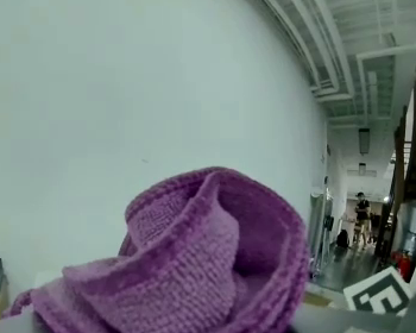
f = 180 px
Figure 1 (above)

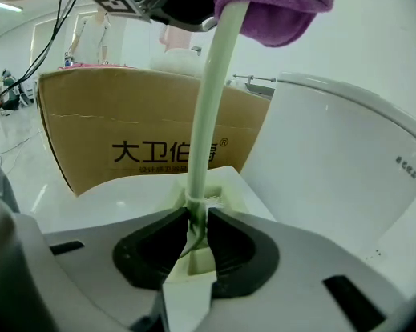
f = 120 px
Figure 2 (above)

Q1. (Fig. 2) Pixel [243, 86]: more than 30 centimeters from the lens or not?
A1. yep

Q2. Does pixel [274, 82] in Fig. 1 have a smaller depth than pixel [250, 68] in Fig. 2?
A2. nope

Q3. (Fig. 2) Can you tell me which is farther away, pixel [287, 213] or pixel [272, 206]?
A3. pixel [272, 206]

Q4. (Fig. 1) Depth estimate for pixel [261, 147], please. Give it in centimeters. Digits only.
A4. 118

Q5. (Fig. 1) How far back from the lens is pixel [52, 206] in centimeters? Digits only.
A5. 37

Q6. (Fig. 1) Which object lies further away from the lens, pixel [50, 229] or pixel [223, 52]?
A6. pixel [223, 52]

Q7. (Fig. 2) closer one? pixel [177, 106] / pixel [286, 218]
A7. pixel [286, 218]

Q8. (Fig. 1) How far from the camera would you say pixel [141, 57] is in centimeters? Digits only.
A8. 60

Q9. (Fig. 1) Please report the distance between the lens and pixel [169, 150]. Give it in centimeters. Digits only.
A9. 67

